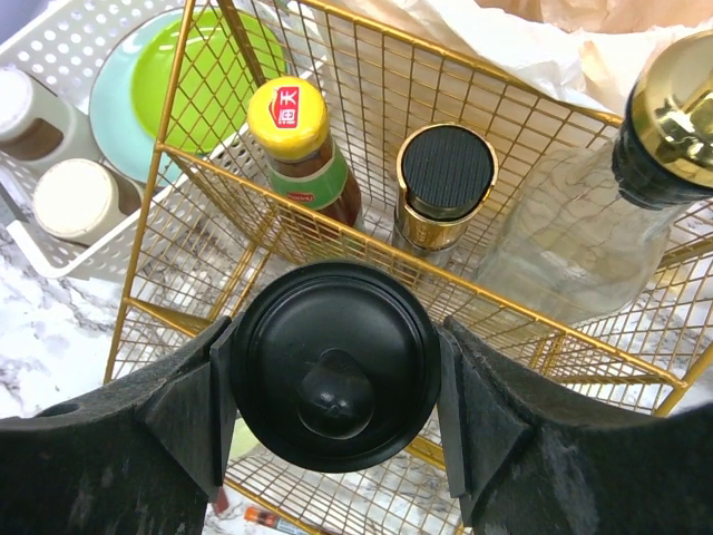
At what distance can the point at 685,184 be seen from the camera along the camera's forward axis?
95 mm

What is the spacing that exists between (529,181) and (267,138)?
0.10m

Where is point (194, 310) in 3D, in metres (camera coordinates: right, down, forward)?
(-0.151, 0.036, 0.398)

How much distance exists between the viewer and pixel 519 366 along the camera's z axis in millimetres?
97

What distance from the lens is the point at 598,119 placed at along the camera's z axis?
0.16 meters

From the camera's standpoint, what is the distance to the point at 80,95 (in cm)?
44.3

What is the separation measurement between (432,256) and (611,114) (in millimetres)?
119

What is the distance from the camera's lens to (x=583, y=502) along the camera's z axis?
56 millimetres

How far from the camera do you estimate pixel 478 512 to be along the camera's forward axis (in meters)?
0.10

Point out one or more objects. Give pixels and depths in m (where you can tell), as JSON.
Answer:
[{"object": "clear glass bottle", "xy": [579, 245]}, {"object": "yellow-capped sauce bottle", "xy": [293, 128], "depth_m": 0.173}, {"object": "round black lid", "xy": [334, 362], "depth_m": 0.117}, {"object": "black-capped jar", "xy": [446, 172], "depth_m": 0.185}, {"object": "gold wire rack", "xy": [535, 315]}]

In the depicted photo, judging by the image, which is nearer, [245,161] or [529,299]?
[529,299]

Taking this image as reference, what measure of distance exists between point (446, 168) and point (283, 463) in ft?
0.95

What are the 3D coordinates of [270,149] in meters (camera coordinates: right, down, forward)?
(-0.037, -0.049, 0.178)

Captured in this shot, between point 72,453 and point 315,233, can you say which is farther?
point 315,233

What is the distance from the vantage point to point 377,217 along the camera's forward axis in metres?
0.40

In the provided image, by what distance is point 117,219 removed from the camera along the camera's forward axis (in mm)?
342

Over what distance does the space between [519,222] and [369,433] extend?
3.62 inches
